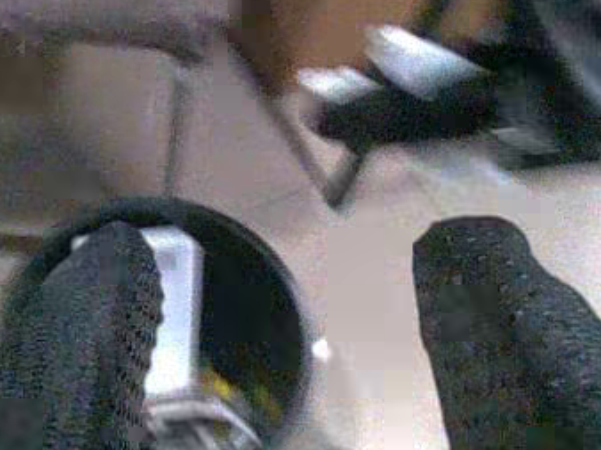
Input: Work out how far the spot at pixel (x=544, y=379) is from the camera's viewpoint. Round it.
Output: The camera is 7 centimeters from the spot at pixel (x=544, y=379).
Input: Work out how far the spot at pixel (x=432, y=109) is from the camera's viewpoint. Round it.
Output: The camera is 23 centimeters from the spot at pixel (x=432, y=109).
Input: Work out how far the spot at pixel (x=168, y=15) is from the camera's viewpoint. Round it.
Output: The camera is 51 centimeters from the spot at pixel (x=168, y=15).
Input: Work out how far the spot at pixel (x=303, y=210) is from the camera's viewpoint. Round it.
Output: The camera is 93 centimeters from the spot at pixel (x=303, y=210).
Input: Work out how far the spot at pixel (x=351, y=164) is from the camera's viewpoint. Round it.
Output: The camera is 86 centimeters from the spot at pixel (x=351, y=164).
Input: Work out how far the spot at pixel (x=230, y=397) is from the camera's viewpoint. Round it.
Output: The camera is 70 centimeters from the spot at pixel (x=230, y=397).
